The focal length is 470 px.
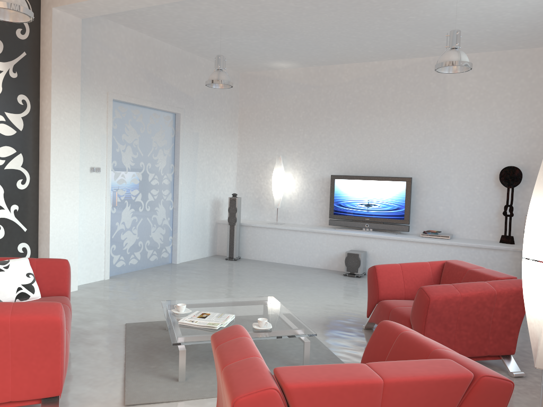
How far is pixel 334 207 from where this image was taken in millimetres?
8075

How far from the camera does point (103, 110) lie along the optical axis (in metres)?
6.26

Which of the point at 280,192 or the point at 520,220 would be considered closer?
the point at 520,220

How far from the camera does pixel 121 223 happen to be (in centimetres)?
678

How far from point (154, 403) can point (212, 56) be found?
624 cm

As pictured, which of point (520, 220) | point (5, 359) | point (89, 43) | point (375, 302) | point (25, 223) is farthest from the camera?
point (520, 220)

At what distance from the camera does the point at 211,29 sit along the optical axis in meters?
6.53

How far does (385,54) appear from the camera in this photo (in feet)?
24.5

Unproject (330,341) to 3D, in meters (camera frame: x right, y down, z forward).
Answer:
(0.54, 1.27, 4.32)

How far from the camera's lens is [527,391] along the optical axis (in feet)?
11.2

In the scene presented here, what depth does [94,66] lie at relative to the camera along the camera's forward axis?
609 cm

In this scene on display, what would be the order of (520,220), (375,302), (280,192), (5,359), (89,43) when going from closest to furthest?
(5,359)
(375,302)
(89,43)
(520,220)
(280,192)

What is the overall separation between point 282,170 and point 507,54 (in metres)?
3.96

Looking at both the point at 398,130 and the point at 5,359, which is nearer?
the point at 5,359

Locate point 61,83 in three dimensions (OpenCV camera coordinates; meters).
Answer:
(-2.44, -1.39, 5.45)

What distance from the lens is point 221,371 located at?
79.0 inches

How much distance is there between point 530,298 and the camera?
2811mm

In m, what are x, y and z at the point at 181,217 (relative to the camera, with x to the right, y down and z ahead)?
(-1.50, 0.23, 7.85)

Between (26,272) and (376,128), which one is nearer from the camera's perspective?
(26,272)

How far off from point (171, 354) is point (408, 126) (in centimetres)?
551

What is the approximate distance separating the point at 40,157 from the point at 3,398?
343 cm

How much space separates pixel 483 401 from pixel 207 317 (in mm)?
2380

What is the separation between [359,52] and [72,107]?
4346 mm
